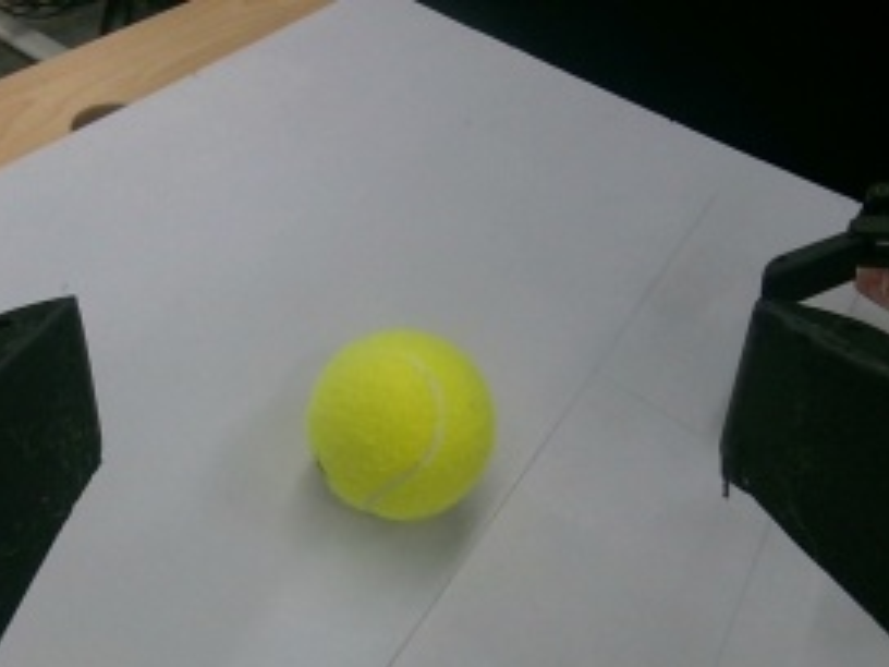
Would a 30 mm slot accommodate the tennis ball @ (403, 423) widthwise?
No.
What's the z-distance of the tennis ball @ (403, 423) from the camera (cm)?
It's roughly 22.3 cm from the lens.
